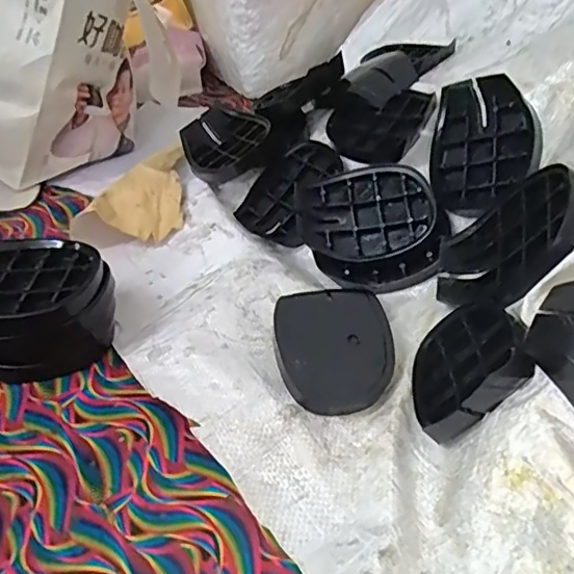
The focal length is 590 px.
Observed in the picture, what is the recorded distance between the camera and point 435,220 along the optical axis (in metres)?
0.487

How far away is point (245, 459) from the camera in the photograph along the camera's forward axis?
1.294 ft

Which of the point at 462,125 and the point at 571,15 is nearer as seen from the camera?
the point at 462,125

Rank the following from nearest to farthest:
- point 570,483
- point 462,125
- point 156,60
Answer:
point 570,483, point 462,125, point 156,60

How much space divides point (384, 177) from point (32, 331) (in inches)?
12.45

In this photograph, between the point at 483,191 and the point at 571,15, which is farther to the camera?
the point at 571,15

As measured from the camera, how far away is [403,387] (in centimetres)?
43.3

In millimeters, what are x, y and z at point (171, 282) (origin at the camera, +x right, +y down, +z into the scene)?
(-105, -4, 532)

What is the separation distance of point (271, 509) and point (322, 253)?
0.230m

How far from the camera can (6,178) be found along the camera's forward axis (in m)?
0.648

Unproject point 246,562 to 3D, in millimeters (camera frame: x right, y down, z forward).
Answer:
(-24, 164, 350)

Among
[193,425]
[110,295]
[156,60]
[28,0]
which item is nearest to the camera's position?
[193,425]

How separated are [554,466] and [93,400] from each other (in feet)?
1.048

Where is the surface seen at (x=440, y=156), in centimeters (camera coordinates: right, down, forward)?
(14.0, -11.9, 53.2)

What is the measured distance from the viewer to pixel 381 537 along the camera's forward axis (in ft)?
1.108

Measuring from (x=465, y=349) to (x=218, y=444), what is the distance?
7.28 inches

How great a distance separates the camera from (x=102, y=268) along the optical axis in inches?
18.10

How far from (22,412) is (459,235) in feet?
1.211

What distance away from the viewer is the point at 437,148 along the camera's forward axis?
535 mm

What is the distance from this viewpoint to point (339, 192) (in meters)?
0.539

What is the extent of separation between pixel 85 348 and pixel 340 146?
0.321 metres

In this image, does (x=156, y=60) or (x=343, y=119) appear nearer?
(x=343, y=119)

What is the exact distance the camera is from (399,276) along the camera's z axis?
498 mm
